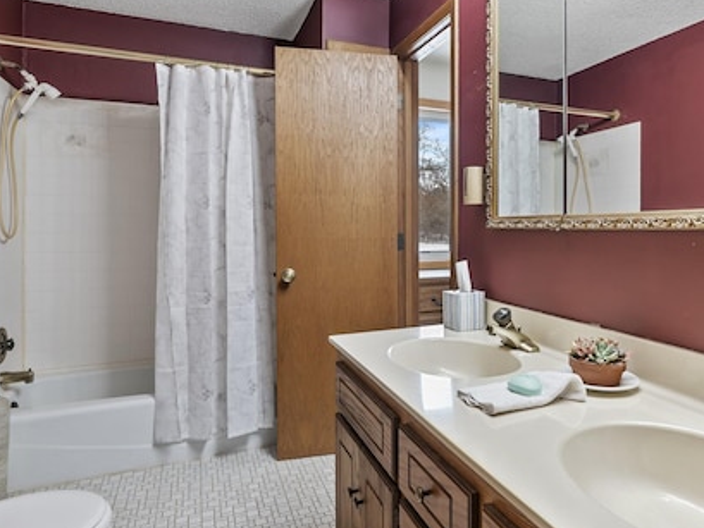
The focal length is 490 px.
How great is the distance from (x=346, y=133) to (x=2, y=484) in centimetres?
209

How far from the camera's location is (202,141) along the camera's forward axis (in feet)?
8.45

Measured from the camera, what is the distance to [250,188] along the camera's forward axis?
259 centimetres

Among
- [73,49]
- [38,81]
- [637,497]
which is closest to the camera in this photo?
[637,497]

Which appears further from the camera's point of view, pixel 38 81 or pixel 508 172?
pixel 38 81

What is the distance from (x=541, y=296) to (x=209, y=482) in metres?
1.78

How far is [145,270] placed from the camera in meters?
3.28

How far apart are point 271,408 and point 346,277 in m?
0.83

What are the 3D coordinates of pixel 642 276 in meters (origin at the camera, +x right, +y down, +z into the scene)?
(0.70, 0.03, 1.09)

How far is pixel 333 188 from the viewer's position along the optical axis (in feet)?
8.04

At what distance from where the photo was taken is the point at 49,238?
3.12 metres

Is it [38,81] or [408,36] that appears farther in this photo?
[38,81]

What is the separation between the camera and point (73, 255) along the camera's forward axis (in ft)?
10.4

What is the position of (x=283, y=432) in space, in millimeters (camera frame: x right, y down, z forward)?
(-319, 825, 2543)

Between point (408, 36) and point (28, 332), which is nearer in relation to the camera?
point (408, 36)

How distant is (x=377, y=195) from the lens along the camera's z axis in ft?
8.18

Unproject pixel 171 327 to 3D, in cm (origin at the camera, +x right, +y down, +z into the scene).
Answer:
(-86, 30, 256)

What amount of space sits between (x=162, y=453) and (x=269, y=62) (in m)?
2.46

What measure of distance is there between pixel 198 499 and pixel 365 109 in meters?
1.93

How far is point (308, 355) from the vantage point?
2513 mm

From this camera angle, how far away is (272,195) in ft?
8.88

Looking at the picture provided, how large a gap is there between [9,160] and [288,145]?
1.51 metres

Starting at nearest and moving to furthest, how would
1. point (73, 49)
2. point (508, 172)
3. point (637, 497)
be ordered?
point (637, 497) → point (508, 172) → point (73, 49)
